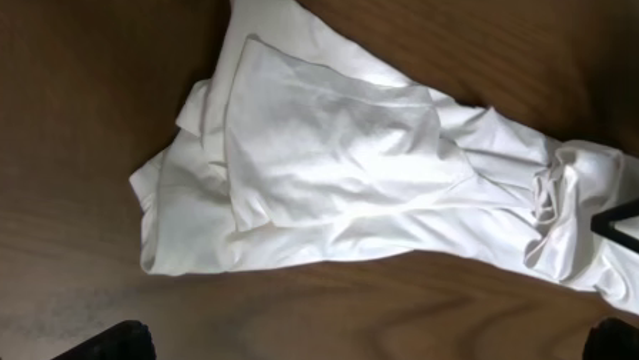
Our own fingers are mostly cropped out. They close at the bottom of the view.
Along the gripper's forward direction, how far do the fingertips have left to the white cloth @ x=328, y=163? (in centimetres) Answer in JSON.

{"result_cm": 23.7}

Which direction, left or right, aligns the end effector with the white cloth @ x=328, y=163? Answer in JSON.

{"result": "left"}

